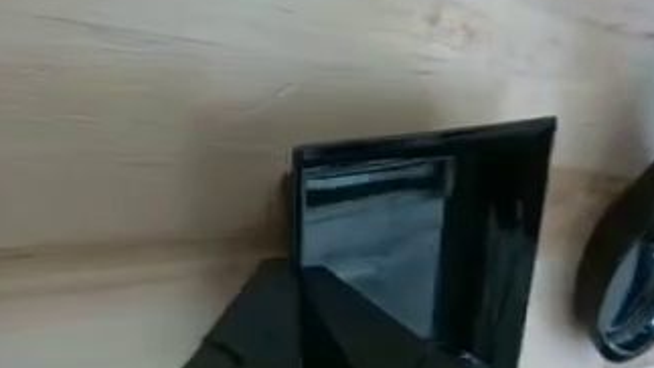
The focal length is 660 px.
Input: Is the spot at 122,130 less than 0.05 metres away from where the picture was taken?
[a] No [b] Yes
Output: a
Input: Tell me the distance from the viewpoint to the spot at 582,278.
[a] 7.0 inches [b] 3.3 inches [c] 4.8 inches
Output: a
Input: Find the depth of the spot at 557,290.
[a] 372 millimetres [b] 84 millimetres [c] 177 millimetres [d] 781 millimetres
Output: c
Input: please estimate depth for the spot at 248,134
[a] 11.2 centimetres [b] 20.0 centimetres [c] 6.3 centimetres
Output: a
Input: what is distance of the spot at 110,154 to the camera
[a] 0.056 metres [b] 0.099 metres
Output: b
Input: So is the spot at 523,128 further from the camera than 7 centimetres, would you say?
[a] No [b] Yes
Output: b
